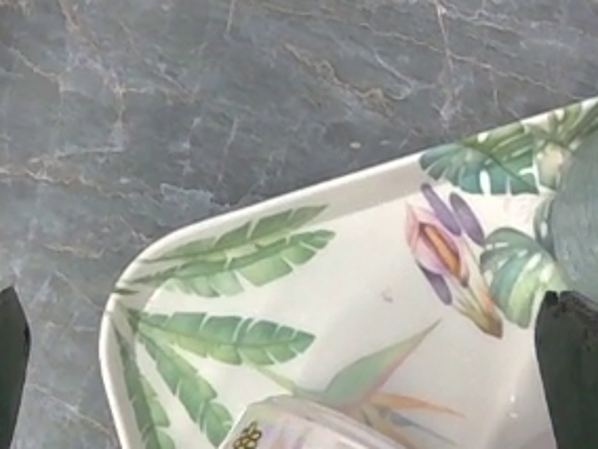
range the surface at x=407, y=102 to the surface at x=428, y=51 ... 2.4 centimetres
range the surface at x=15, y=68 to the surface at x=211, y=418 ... 15.6 centimetres
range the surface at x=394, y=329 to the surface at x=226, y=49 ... 12.9 centimetres
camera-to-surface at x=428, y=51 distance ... 37.0 centimetres
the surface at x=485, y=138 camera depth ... 34.5 centimetres
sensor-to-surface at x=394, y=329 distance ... 34.1 centimetres
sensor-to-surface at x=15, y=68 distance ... 35.7 centimetres
